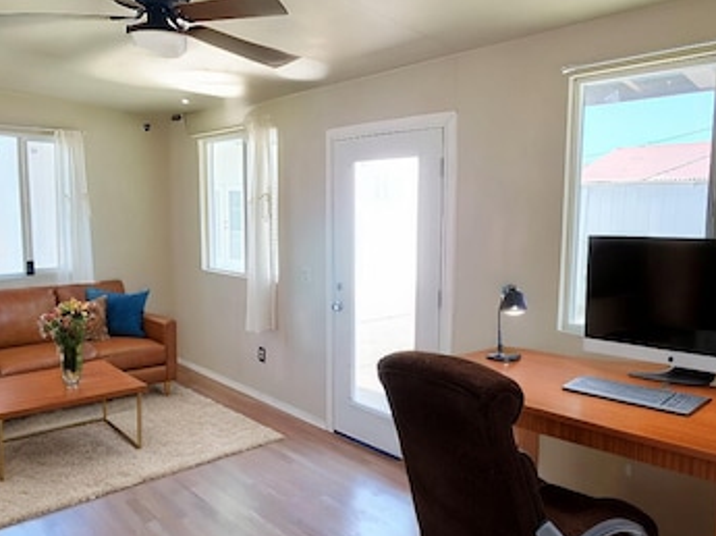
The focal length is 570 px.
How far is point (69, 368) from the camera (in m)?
3.527
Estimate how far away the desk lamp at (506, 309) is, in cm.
253.9
